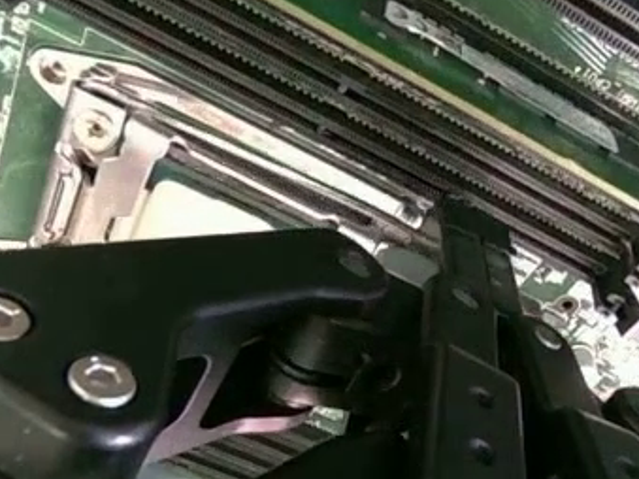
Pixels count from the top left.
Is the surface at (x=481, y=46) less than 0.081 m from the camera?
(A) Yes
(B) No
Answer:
(B)
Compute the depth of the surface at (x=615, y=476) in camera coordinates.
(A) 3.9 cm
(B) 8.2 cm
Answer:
(B)
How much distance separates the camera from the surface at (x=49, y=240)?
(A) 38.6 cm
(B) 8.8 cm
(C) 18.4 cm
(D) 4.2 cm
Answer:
(C)
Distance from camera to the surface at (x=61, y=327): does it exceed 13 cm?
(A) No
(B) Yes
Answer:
(A)
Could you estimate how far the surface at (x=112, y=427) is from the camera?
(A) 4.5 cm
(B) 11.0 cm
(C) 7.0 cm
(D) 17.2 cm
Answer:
(C)
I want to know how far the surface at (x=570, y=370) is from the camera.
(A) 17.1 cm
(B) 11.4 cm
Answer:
(B)
